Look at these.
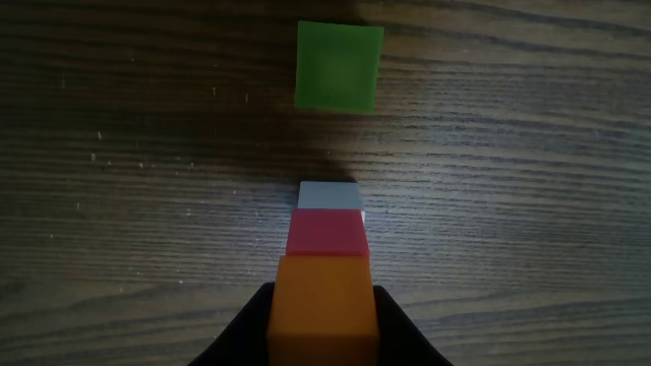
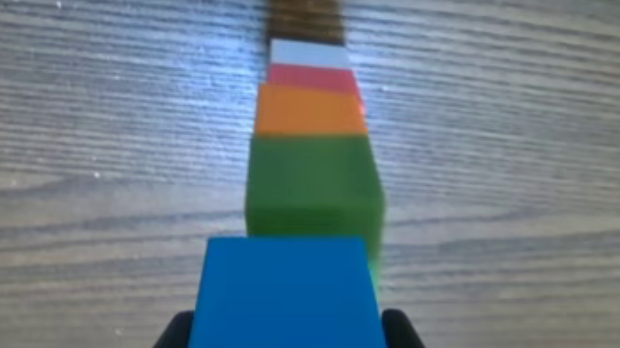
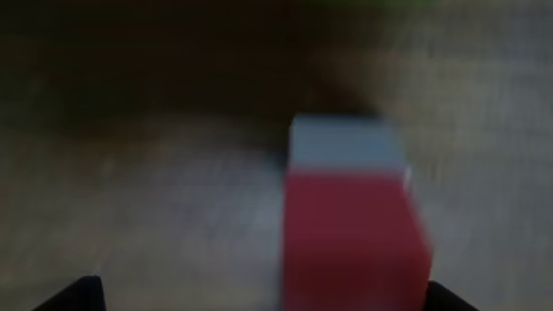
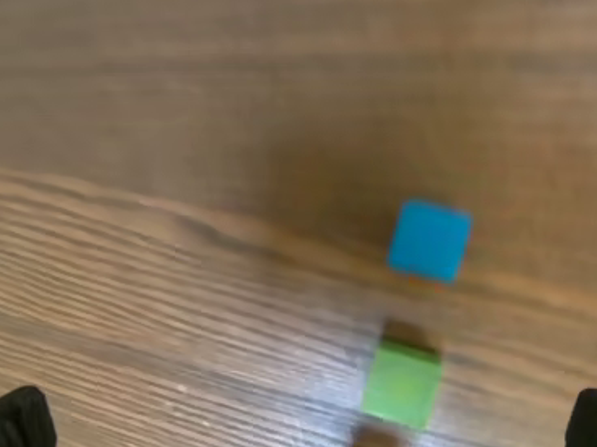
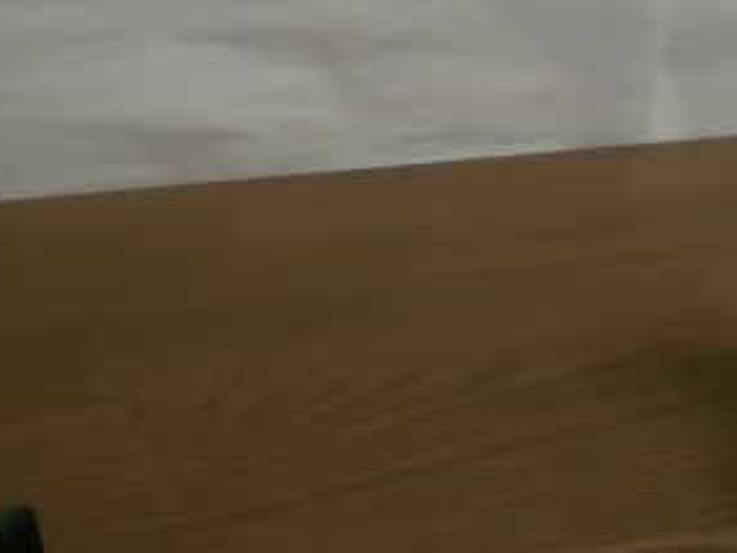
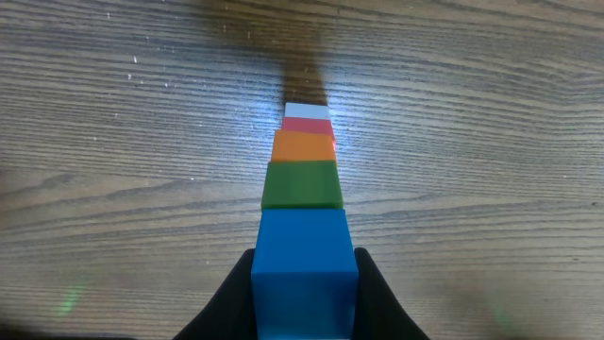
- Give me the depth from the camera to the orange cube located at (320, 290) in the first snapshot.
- 8.2 centimeters
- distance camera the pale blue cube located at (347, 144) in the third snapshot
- 11.4 centimeters
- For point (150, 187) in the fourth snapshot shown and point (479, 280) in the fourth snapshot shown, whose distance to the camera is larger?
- Point (150, 187) in the fourth snapshot shown
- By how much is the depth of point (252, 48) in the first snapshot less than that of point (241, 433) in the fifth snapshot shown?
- 26.2 centimeters
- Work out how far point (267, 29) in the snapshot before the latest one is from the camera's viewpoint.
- 58.6 centimeters
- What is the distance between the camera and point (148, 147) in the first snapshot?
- 13.9 centimeters
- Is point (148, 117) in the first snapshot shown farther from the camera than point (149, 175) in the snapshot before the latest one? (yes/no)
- No
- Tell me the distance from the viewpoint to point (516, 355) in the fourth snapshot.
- 21.7 centimeters
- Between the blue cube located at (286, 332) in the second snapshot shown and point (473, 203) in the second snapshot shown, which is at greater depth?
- Point (473, 203) in the second snapshot shown
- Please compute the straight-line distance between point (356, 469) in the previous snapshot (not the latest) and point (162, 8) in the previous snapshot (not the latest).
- 36.7 centimeters
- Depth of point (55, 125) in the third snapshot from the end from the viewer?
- 27.9 centimeters
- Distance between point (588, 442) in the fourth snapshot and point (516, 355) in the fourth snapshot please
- 13.6 centimeters
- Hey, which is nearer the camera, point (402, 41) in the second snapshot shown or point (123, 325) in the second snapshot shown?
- Point (402, 41) in the second snapshot shown
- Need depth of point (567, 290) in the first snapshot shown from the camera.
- 17.2 centimeters
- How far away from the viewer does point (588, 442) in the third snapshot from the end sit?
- 8.9 centimeters
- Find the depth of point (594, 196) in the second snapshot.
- 23.5 centimeters
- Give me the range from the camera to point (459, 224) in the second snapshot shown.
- 23.8 centimeters
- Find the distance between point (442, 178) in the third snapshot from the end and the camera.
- 23.5 centimeters
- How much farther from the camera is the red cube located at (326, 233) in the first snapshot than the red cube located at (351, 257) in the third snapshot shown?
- 2.8 centimeters
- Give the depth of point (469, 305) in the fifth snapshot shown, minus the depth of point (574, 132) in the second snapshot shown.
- 24.3 centimeters
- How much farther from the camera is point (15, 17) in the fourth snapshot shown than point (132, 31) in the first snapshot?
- 16.9 centimeters
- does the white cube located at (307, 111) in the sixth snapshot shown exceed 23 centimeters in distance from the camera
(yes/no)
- No
